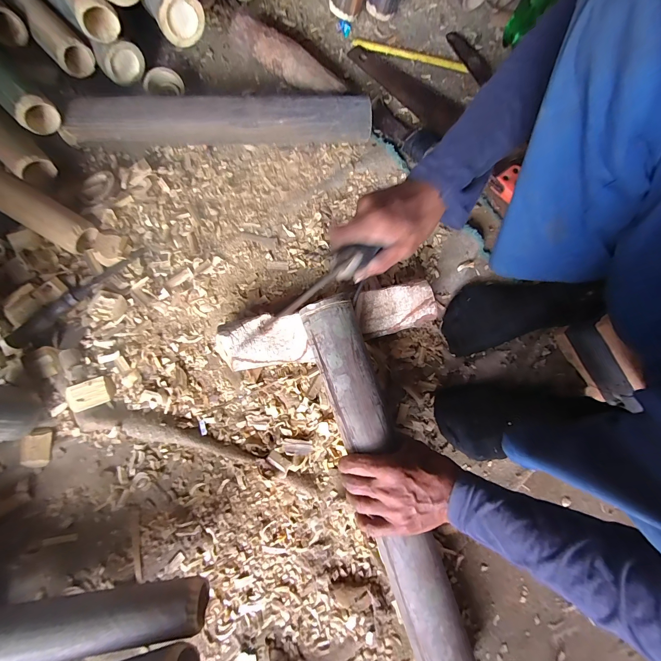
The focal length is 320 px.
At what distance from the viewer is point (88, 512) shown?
450 millimetres

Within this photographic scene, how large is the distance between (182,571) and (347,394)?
0.342 m

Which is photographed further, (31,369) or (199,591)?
(31,369)

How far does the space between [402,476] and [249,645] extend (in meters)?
0.323

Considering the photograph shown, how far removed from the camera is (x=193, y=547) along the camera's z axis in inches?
17.64

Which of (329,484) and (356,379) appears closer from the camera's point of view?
(356,379)

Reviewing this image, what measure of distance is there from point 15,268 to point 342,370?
1.826ft

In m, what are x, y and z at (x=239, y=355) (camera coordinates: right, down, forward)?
(-0.132, 0.036, 0.459)

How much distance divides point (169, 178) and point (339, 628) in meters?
0.754

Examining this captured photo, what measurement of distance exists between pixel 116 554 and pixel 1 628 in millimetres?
116

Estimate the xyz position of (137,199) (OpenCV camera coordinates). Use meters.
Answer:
(-0.333, -0.226, 0.548)

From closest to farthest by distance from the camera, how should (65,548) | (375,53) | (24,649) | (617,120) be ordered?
(617,120) < (24,649) < (65,548) < (375,53)

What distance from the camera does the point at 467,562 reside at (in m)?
0.466

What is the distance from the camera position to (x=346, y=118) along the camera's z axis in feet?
1.802

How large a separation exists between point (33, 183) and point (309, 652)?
2.609ft

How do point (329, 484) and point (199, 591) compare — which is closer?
point (199, 591)

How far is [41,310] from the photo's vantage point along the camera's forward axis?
0.492 m

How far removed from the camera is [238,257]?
549 mm

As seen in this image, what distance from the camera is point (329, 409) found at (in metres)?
0.495

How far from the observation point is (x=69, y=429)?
47.1 centimetres

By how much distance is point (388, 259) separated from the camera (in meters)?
0.362

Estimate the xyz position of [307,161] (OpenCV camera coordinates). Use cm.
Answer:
(-4.2, -31.2, 58.9)

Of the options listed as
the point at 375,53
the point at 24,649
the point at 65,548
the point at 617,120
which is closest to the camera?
the point at 617,120
